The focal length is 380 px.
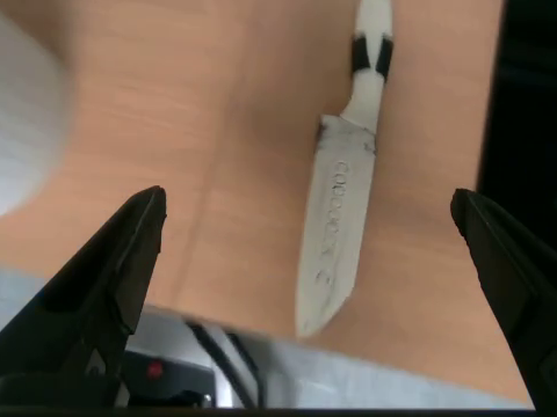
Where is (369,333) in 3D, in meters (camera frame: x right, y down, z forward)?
(0.070, 0.096, 0.291)

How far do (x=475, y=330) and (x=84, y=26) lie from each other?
423mm

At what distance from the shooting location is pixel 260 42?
336 millimetres

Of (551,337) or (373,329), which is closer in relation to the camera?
(551,337)

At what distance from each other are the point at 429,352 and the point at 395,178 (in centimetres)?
13.8

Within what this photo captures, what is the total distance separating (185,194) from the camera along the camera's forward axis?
31.0 cm

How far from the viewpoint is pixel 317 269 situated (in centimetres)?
28.7

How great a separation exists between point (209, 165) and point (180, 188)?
0.100ft

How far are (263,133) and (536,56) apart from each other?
0.24 metres

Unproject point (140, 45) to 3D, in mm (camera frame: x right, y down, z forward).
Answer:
(-124, -147, 340)

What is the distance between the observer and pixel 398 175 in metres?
0.31

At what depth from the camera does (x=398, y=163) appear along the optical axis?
30.8 cm

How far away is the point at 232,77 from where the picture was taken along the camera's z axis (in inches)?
13.04

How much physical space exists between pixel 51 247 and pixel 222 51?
0.22 metres

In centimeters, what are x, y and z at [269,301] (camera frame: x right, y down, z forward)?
(-0.7, 7.2, 29.4)

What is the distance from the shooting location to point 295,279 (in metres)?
0.29

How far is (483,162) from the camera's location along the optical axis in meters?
0.30

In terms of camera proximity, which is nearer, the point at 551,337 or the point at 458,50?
the point at 551,337

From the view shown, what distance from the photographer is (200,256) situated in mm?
300

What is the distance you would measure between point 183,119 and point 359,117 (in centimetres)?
14.7
